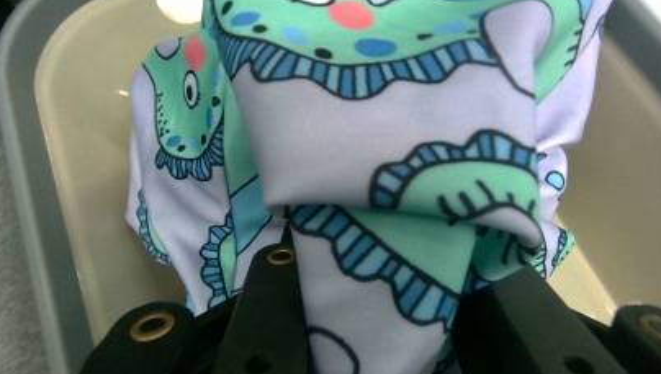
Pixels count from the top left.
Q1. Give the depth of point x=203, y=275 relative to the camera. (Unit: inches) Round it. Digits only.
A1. 4

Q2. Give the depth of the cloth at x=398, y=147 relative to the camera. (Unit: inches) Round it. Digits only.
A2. 2

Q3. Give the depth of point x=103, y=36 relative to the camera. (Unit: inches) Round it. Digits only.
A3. 6

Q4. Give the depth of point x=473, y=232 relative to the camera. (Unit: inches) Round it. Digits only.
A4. 2

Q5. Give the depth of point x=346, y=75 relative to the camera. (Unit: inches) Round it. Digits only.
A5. 2

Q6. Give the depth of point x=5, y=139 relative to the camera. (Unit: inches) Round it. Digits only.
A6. 4

